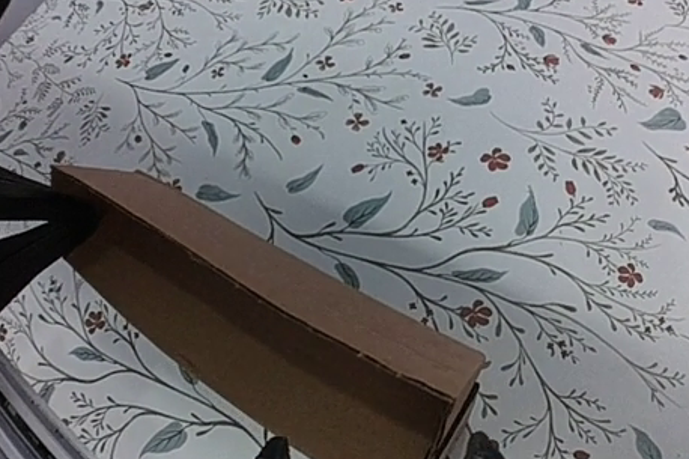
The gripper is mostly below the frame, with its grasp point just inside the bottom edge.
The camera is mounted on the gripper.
[request] How much farther forward along the tool axis is the cardboard @ (369, 390) than the fingertips in cm? No need to be exact. Format: JSON
[reply] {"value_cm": 6}
